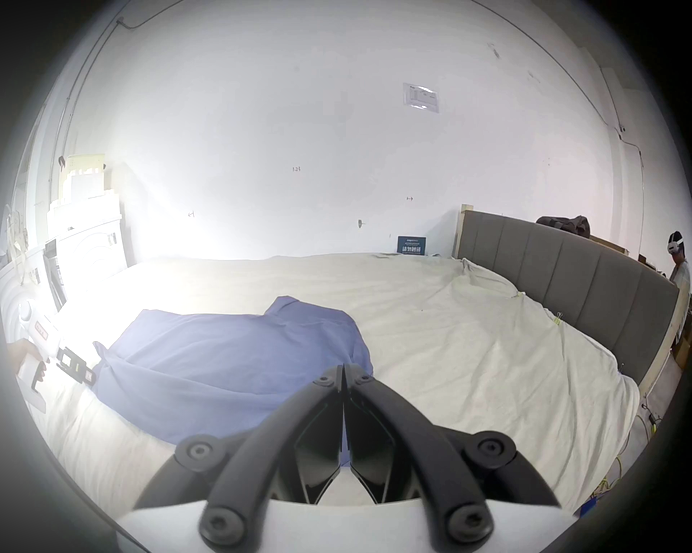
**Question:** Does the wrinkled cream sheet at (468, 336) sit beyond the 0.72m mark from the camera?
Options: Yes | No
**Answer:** No

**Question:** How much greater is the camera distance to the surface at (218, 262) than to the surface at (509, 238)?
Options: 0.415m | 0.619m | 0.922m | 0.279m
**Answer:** 0.279m

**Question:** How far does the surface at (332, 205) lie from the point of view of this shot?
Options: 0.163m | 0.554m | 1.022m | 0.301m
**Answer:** 1.022m

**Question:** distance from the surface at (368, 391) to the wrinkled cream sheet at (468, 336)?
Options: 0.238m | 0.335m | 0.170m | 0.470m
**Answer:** 0.470m

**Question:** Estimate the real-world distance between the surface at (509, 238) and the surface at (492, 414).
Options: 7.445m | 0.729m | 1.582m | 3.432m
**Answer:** 0.729m

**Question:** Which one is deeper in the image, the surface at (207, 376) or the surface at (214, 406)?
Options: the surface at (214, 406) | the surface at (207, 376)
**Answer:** the surface at (207, 376)

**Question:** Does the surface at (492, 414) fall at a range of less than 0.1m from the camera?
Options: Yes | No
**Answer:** No

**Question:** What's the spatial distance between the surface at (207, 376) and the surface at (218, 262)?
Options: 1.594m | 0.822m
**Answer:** 0.822m

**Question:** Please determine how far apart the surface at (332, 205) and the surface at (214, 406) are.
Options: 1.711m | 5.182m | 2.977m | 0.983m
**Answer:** 0.983m

